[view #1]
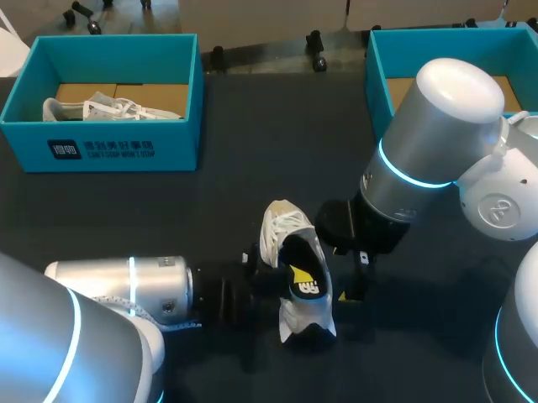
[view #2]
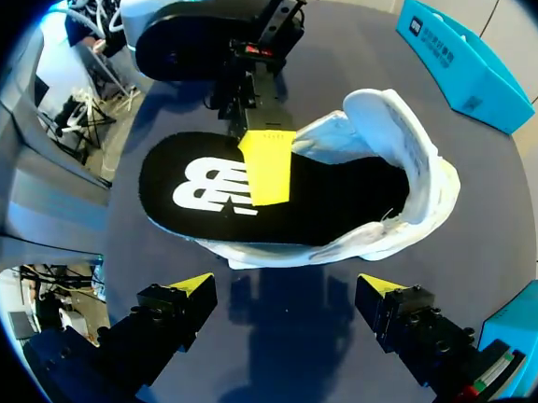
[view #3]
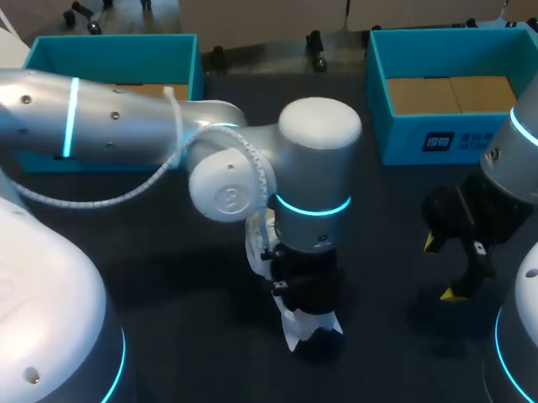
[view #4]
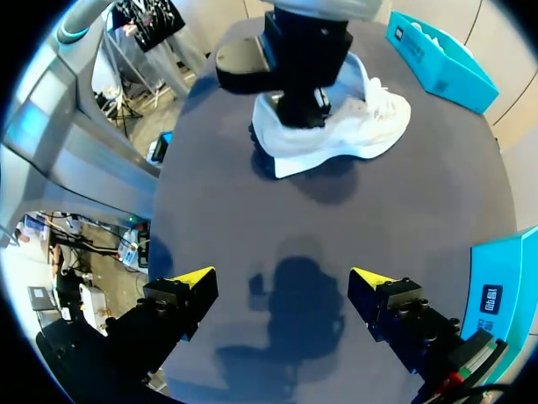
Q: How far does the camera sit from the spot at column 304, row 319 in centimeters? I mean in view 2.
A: roughly 18.4cm
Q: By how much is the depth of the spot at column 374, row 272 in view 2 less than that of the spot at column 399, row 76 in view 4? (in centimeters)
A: 12.9cm
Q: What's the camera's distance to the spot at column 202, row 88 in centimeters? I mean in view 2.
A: roughly 29.9cm
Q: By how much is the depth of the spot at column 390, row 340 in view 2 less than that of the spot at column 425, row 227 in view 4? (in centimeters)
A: 17.1cm
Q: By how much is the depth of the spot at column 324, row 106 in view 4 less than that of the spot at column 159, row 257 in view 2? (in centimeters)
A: 6.2cm
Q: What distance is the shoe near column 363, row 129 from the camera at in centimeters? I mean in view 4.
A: roughly 21.6cm
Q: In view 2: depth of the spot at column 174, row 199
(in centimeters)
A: roughly 9.0cm
